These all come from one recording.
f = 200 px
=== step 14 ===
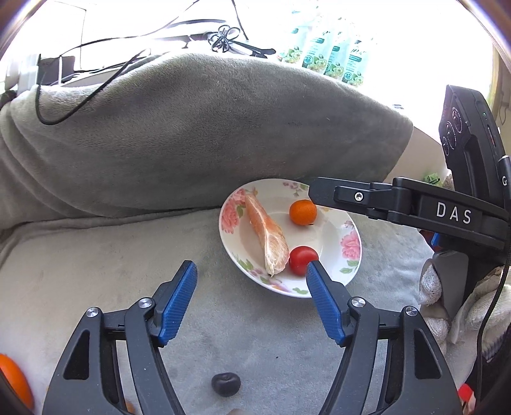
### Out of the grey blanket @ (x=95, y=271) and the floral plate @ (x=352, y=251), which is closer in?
the grey blanket

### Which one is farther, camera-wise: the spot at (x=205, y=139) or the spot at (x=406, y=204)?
the spot at (x=205, y=139)

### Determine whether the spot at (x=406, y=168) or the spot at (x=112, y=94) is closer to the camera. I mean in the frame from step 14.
the spot at (x=112, y=94)

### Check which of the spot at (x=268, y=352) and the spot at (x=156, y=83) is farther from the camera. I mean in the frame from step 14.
the spot at (x=268, y=352)

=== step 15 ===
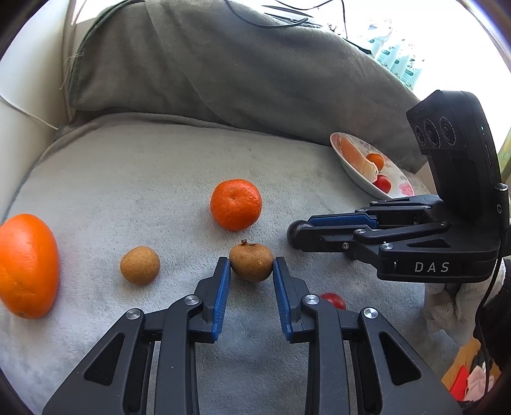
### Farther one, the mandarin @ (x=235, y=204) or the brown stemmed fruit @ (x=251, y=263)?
the mandarin

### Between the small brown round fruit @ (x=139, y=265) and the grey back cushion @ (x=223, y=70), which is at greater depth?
the grey back cushion

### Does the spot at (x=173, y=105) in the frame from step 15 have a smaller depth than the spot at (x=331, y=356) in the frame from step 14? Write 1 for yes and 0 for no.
0

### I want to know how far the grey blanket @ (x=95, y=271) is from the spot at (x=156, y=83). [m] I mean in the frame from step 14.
~0.203 m

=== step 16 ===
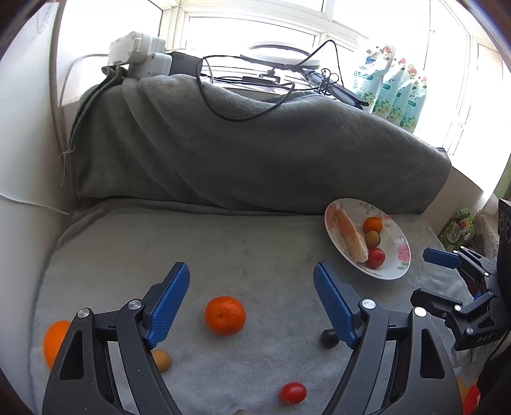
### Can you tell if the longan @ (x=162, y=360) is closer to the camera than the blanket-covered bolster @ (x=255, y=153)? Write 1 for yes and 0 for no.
1

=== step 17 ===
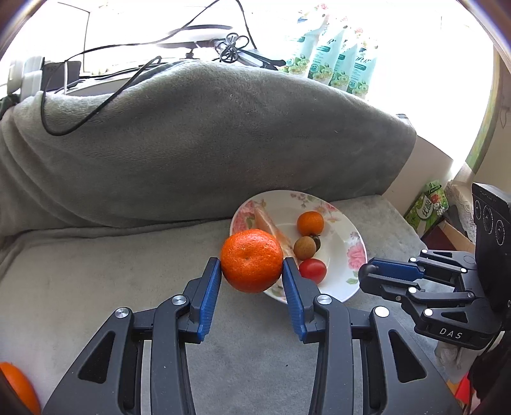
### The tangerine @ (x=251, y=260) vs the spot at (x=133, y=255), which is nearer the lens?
the tangerine @ (x=251, y=260)

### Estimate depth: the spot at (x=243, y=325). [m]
~0.170 m

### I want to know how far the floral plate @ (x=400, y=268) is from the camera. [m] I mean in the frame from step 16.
~0.236 m

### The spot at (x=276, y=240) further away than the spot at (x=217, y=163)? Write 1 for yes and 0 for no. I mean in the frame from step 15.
0

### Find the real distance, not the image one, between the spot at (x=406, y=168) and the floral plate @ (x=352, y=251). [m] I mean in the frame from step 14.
~0.431 m

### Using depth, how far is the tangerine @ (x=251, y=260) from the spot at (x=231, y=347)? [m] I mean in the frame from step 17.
~0.111 m

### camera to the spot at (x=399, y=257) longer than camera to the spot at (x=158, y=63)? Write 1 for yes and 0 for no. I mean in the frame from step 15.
0

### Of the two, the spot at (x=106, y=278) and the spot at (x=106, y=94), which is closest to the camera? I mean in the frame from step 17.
the spot at (x=106, y=94)

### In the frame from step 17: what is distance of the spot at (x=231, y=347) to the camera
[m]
~0.152 m

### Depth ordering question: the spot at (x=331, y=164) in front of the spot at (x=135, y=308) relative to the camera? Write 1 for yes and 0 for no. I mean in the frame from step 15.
0

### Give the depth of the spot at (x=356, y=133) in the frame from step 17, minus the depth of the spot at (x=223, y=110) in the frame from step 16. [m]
0.063 m

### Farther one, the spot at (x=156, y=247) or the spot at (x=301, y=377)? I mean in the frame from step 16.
the spot at (x=156, y=247)

